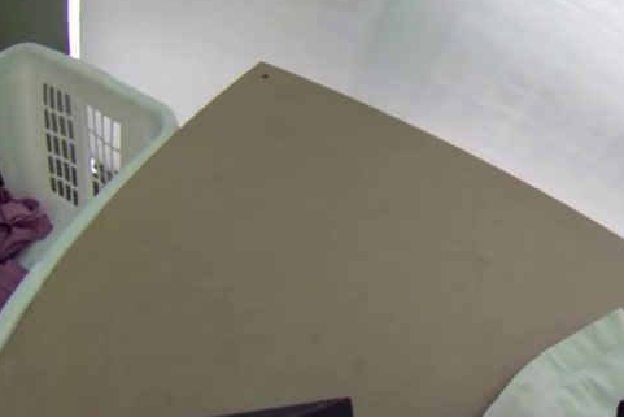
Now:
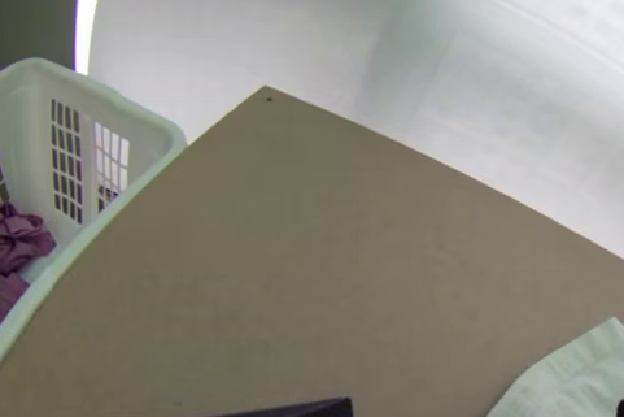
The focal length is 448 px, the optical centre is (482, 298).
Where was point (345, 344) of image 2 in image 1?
[340, 339]
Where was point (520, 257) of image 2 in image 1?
[525, 243]
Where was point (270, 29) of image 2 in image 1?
[267, 3]
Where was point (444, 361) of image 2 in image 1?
[442, 356]
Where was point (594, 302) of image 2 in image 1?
[601, 290]
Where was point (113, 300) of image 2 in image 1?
[103, 298]
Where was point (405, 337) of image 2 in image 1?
[402, 330]
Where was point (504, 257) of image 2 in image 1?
[507, 243]
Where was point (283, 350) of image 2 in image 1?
[276, 346]
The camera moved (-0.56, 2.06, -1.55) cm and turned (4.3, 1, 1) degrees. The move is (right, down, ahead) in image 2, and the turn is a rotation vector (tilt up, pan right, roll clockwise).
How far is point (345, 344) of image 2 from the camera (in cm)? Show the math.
Same point in image 1: (340, 339)
Lens distortion: small
Without the rotation = (340, 339) rotated by (-4.3, -1, -1) degrees = (331, 376)
Parallax in y = 376 − 344 = 32 px
Pixels from centre = 376 − 298 = 78 px
Depth = (focal length × move down − pixels from centre × move ahead) / parallax = (448 × 2.06 − 78 × (-1.55)) / 32 = (922.88 − (-120.9)) / 32 = 1043.78 / 32 = 32.6 cm
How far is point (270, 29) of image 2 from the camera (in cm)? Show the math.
Same point in image 1: (267, 3)
Lens distortion: too large to triangulate
Depth by eye ≈ 45.6 cm
